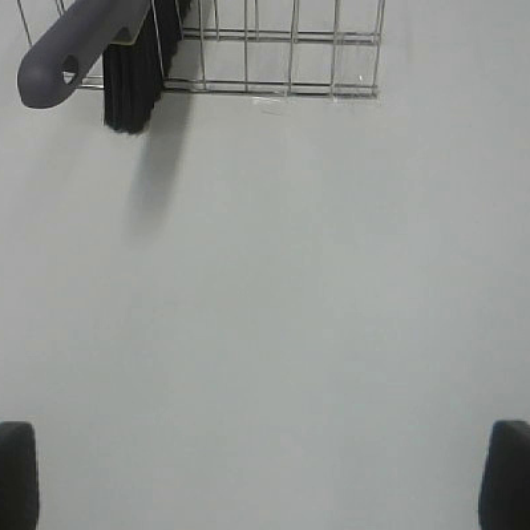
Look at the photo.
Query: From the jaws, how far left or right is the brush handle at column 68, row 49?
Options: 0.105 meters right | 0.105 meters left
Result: 0.105 meters left
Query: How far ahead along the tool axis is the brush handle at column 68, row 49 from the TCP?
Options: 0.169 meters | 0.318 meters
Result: 0.318 meters
